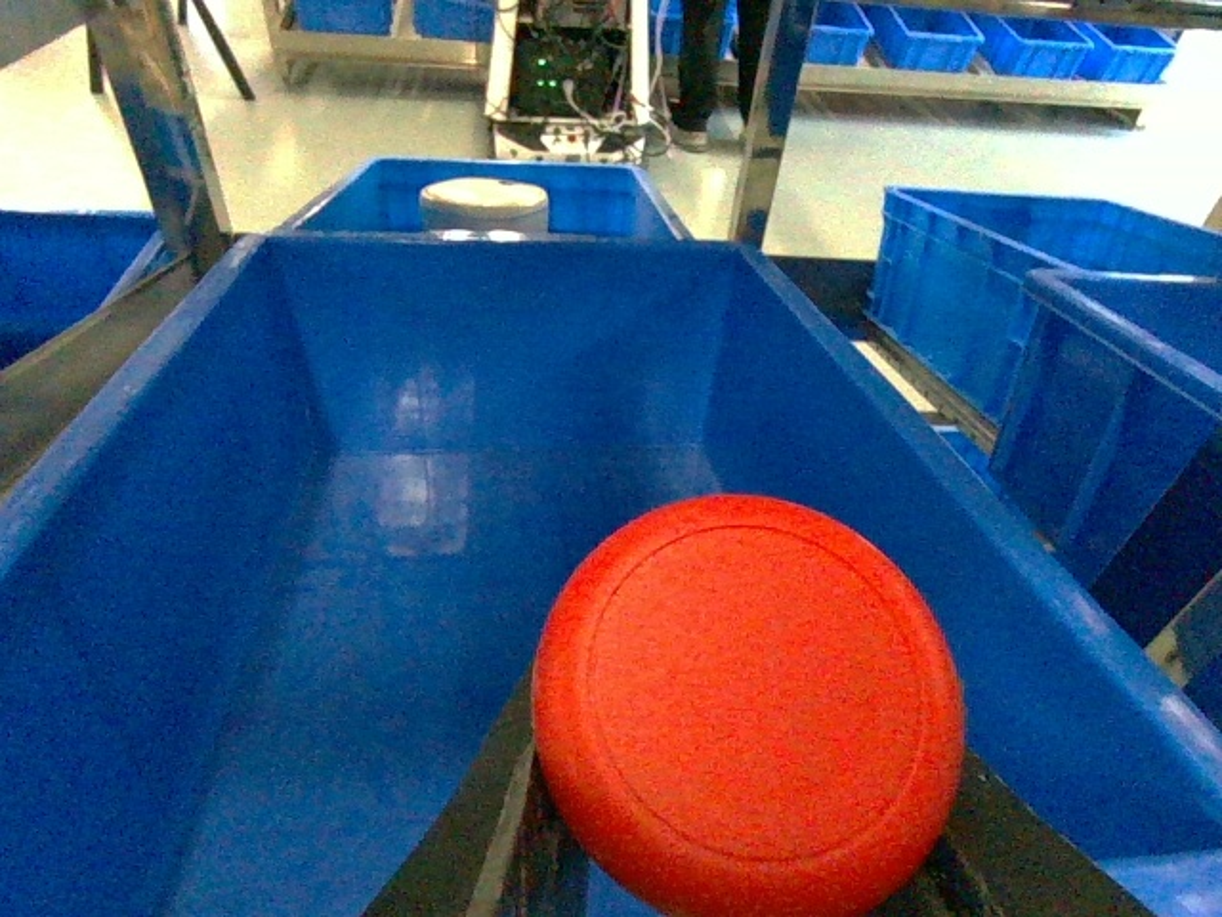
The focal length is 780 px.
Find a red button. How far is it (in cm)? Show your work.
Location: (749, 702)
Endpoints: (531, 705), (963, 705)
Size in the image = 963 − 531 = 432 px
True size ≈ 3.7 cm
Distance = focal length × true size ÷ size in the image = 780 × 3.7 ÷ 432 = 6.7 cm
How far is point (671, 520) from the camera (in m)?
0.072
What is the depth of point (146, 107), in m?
0.801
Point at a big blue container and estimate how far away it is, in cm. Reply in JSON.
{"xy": [117, 449], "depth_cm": 30.0}
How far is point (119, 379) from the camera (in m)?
0.330
